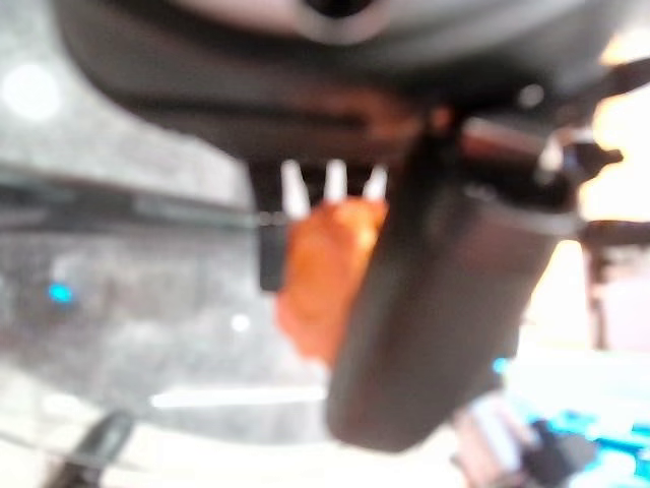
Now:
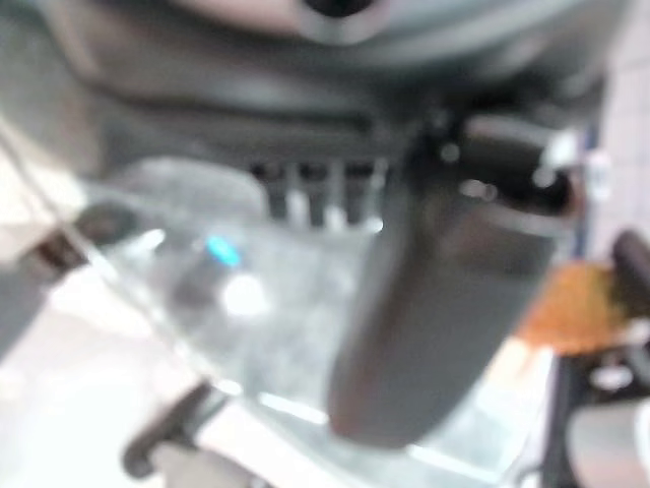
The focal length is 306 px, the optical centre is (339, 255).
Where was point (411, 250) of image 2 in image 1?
on the gripper
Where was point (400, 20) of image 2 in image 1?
on the gripper
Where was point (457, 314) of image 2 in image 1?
on the gripper
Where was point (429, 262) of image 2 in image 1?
on the gripper
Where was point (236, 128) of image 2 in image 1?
on the gripper
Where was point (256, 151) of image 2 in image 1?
on the gripper
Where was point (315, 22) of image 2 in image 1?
on the gripper
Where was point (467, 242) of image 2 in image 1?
on the gripper
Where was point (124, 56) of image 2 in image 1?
on the gripper
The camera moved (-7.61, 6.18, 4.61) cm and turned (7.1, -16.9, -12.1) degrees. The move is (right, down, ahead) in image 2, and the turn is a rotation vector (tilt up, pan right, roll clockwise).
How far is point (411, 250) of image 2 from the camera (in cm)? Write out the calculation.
Same point in image 1: it moves with the camera, so can't triangulate
Depth by eye ≈ 4.8 cm
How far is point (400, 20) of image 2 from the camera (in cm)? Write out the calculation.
Same point in image 1: it moves with the camera, so can't triangulate
Depth by eye ≈ 4.0 cm
